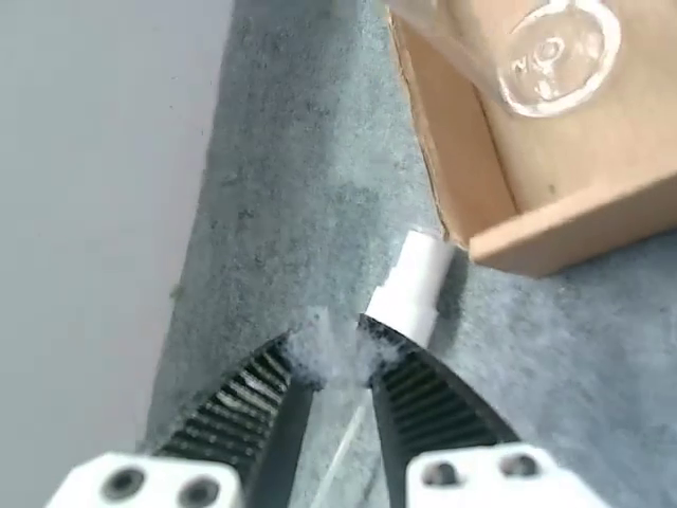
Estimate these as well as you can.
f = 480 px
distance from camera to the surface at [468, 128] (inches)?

Around 5.9 inches.

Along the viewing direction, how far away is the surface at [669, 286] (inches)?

The camera is 4.8 inches from the surface at [669, 286].

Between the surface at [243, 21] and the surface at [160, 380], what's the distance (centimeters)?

Estimated: 23.3 centimeters.

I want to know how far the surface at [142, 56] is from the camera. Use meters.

The surface at [142, 56] sits about 0.278 meters away.

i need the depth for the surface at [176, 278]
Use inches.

About 12.2 inches from the camera.

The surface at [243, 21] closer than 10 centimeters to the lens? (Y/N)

N

